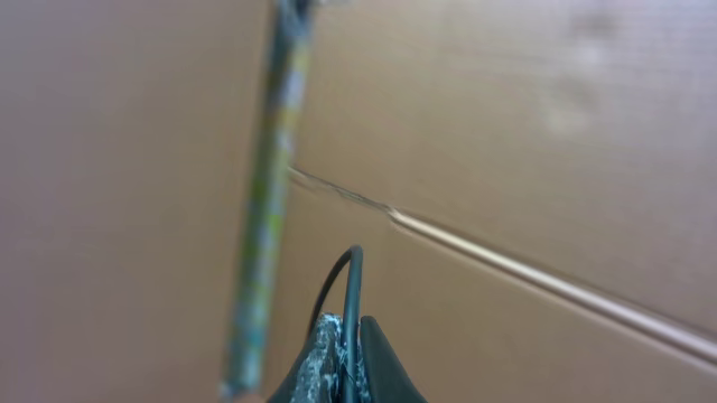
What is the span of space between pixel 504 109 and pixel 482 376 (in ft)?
0.949

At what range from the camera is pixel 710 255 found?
0.276 meters

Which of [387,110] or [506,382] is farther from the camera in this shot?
[387,110]

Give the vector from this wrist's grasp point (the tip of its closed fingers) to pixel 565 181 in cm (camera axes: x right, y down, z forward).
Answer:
(19.6, -5.2, 24.2)

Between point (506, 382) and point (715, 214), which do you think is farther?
point (506, 382)

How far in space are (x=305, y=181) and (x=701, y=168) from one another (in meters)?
0.457

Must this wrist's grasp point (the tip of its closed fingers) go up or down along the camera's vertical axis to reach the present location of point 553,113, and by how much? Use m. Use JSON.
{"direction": "up", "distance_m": 0.116}

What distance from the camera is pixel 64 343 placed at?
0.436m

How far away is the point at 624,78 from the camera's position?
0.305 m

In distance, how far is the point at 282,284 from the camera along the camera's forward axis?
2.070 feet

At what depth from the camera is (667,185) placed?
11.41 inches

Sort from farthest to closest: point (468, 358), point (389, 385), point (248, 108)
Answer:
point (248, 108) > point (468, 358) > point (389, 385)

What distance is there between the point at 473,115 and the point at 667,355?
0.889 feet

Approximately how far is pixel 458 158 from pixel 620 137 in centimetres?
14.8

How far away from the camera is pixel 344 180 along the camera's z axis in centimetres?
52.2

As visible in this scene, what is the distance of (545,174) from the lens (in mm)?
348

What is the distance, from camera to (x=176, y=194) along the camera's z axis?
1.603ft

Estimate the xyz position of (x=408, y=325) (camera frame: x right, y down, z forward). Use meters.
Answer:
(0.067, 0.159, 0.460)

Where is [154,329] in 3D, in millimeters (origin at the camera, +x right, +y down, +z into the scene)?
(-290, 187, 520)

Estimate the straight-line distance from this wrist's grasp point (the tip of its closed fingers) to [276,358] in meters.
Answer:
0.637

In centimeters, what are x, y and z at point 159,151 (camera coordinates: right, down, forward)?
(-24.6, -6.1, 45.6)

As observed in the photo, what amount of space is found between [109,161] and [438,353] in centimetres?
44.7

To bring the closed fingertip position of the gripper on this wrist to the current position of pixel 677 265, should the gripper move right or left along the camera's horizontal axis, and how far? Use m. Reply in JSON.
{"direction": "right", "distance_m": 0.257}

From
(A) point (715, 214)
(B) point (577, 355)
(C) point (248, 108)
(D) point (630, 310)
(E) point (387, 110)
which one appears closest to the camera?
(A) point (715, 214)

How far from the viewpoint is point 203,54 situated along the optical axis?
0.461 m

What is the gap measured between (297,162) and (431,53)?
10.61 inches
